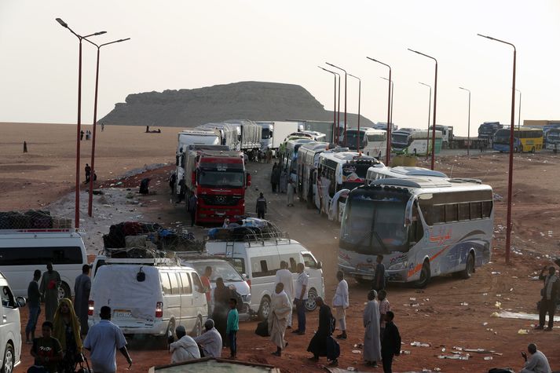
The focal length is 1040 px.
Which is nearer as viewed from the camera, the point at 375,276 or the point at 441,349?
the point at 441,349

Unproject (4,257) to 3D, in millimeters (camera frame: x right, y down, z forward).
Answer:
(-7463, 1935, 28109)

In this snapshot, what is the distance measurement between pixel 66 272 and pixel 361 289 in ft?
31.4

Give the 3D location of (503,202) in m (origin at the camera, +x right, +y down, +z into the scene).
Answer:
(14.54, 1.02, 67.69)

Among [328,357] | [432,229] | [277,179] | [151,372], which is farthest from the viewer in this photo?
[277,179]

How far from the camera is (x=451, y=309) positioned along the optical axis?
96.3ft

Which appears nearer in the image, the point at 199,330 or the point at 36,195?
the point at 199,330

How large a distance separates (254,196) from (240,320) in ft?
117

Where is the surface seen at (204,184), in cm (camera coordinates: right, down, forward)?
(-336, -11, 4628)

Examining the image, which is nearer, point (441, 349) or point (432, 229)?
point (441, 349)

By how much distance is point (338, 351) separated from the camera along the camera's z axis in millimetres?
19703

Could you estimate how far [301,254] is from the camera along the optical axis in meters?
27.5

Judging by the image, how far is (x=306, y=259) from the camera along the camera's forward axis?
2786cm

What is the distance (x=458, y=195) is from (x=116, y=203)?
23069mm

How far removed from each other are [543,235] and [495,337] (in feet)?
90.3

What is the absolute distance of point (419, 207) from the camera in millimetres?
32312

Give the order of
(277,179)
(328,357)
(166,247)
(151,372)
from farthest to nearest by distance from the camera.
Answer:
1. (277,179)
2. (166,247)
3. (328,357)
4. (151,372)

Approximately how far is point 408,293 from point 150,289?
14072 millimetres

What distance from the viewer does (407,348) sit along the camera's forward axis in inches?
885

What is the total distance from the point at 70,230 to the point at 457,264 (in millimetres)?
13228

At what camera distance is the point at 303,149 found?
60.0 meters

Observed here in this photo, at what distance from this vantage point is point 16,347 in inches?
662

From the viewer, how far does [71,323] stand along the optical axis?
51.3 feet
